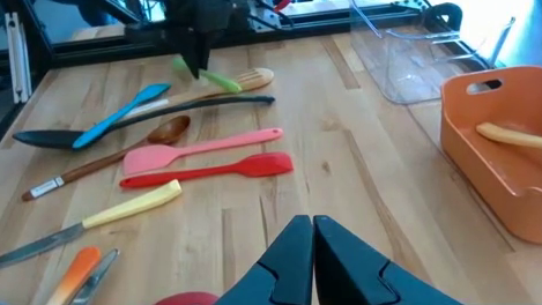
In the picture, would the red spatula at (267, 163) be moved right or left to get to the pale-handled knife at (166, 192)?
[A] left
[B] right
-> [A]
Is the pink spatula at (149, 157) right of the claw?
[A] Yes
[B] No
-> [B]
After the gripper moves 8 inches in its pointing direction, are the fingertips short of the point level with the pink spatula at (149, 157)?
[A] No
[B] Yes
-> [B]
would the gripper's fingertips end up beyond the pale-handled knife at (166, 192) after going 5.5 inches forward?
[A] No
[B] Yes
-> [A]
